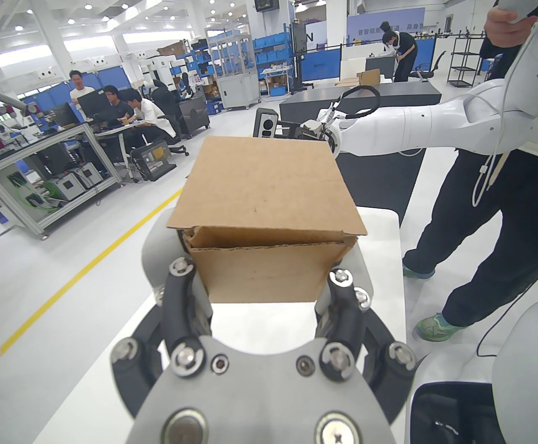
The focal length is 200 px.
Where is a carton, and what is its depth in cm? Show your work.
Position in the image: (261, 196)
Edge pixels: (168, 220), (361, 220)
Apparent size = 361 - 168 = 193 px
Actual size ≈ 8.3 cm
Distance from the camera = focal length * actual size / apparent size = 200 * 8.3 / 193 = 8.6 cm
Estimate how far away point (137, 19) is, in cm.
534.2
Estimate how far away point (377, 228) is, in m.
0.57
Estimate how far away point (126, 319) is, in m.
1.24
